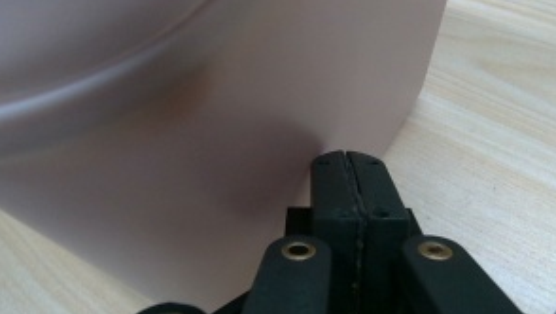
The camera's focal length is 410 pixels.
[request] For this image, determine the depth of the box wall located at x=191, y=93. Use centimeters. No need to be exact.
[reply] roughly 7 cm
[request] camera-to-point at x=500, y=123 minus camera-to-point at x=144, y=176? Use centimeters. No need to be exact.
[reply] roughly 11 cm
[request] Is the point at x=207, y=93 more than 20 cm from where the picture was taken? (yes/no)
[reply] no
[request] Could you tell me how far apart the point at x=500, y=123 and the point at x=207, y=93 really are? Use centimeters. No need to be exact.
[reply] roughly 16 cm
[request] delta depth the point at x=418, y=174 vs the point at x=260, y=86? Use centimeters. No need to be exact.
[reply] roughly 10 cm
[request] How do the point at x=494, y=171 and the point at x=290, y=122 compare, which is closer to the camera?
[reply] the point at x=290, y=122
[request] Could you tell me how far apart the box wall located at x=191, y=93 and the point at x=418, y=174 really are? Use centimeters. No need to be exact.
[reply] roughly 13 cm
